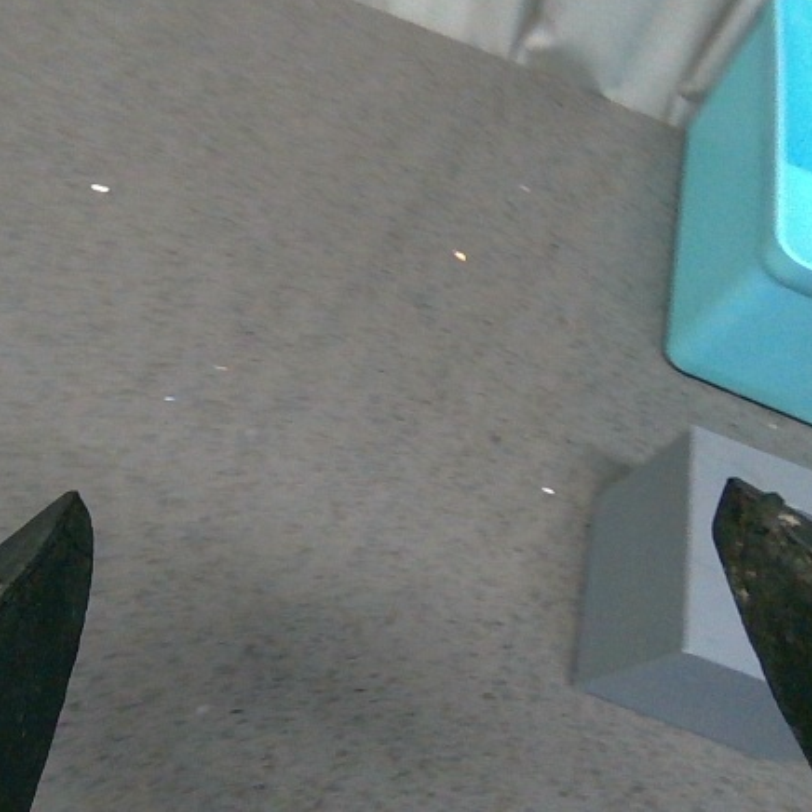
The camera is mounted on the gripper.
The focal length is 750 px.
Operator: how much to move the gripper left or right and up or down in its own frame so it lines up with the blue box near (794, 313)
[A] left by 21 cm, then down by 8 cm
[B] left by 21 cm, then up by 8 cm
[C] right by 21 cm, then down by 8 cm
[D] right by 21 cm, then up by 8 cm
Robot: [C]
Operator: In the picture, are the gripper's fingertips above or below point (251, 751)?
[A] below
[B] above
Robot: [B]
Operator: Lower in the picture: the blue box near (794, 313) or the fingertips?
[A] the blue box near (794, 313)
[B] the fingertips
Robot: [B]
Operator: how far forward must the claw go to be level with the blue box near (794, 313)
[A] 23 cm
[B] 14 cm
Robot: [A]
